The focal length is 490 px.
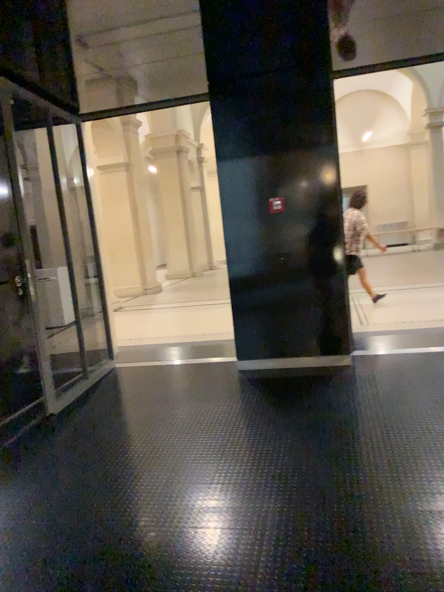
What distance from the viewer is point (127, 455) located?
316 cm

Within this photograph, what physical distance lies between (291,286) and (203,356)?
123 cm

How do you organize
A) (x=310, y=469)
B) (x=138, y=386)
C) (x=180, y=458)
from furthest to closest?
1. (x=138, y=386)
2. (x=180, y=458)
3. (x=310, y=469)

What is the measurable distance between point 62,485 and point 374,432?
6.30 ft

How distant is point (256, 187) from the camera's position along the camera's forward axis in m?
4.27

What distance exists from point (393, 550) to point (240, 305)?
2623 millimetres

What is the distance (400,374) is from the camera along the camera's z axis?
3943 mm

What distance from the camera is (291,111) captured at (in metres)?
4.14

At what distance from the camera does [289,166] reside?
422 centimetres

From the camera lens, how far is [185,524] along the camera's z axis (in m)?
2.39

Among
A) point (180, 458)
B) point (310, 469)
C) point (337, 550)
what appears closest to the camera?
point (337, 550)

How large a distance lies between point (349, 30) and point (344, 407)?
2594mm

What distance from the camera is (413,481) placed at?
2.52 meters

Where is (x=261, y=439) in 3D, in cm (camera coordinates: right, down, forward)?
(25, 93, 314)

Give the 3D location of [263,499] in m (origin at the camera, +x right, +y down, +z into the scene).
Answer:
(0.21, 1.05, 2.51)

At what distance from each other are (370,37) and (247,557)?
3273 millimetres

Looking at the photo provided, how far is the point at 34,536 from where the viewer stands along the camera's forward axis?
2.46 metres

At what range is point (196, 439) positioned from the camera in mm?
3254

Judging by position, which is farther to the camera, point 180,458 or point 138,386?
point 138,386

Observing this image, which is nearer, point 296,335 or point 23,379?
point 23,379

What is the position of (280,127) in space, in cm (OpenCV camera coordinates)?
(48, -142, 418)

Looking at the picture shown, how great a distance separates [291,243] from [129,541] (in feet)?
9.04

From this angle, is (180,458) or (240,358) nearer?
(180,458)
